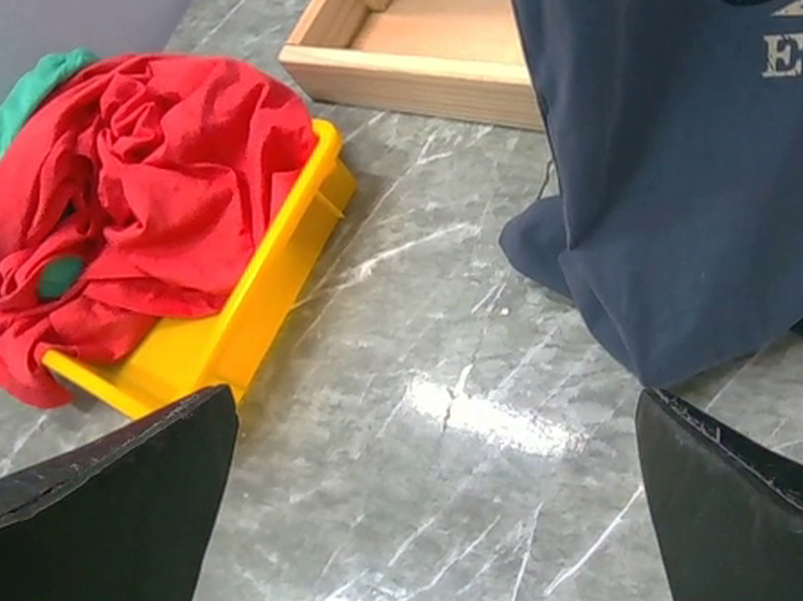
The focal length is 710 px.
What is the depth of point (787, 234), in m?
0.32
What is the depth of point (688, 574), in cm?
11.7
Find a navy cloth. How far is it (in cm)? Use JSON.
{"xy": [776, 71], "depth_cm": 27.9}
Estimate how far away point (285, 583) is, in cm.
44.6
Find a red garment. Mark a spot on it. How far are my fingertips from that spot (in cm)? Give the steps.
Where the fingertips would meet: pixel (431, 406), depth: about 14.9 cm
Red garment: pixel (152, 170), depth: about 53.0 cm
Forward = object depth - fingertip depth = 53.0 - 14.9 = 38.1 cm
Right of the fingertips: about -22.4 cm
Down from the fingertips: about -13.0 cm
Straight-line distance = sqrt(forward^2 + right^2 + down^2) = sqrt(38.1^2 + (-22.4)^2 + (-13.0)^2) = 46.1 cm
